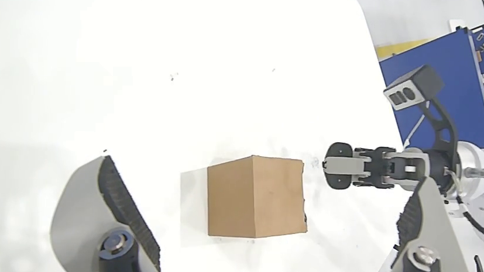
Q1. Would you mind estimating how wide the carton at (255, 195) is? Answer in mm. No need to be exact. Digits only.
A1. 109

